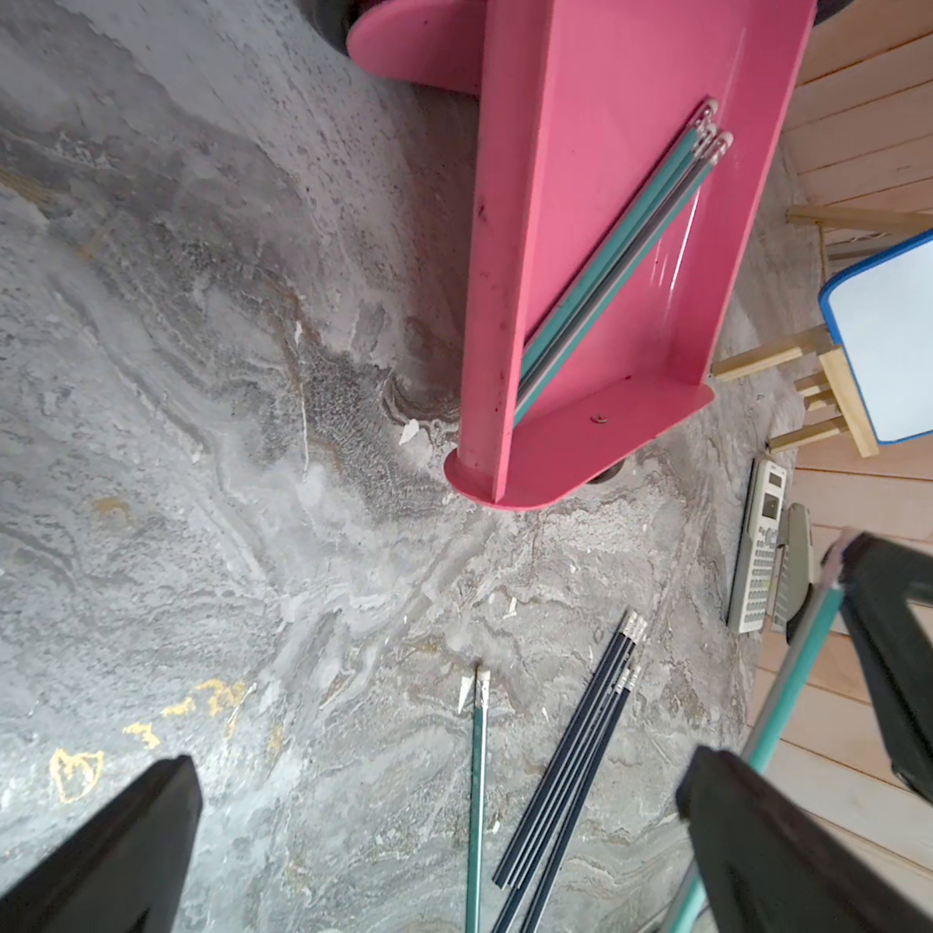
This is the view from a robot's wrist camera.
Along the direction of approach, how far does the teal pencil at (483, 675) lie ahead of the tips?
About 13.6 centimeters, forward only.
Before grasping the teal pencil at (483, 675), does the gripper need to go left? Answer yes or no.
No
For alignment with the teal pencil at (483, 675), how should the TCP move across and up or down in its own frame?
It's 2.2 centimeters to the right and 12.0 centimeters down in the gripper's frame.
